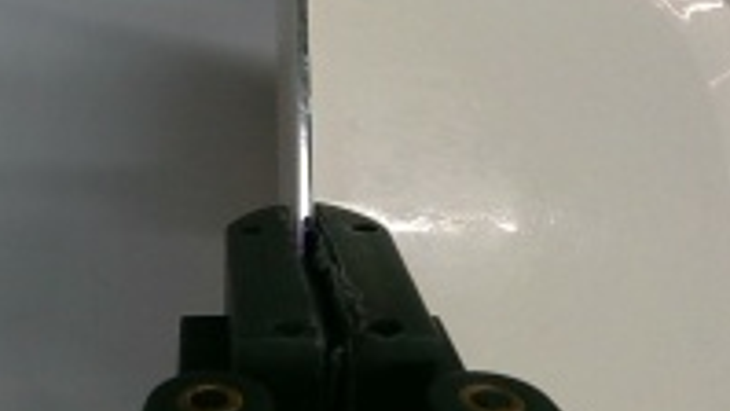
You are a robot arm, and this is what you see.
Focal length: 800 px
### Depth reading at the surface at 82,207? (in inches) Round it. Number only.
7

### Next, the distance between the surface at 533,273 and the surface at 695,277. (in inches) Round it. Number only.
2

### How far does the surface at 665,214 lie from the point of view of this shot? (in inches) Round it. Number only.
8

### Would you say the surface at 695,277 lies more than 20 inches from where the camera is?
No

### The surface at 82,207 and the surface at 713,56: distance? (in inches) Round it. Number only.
7

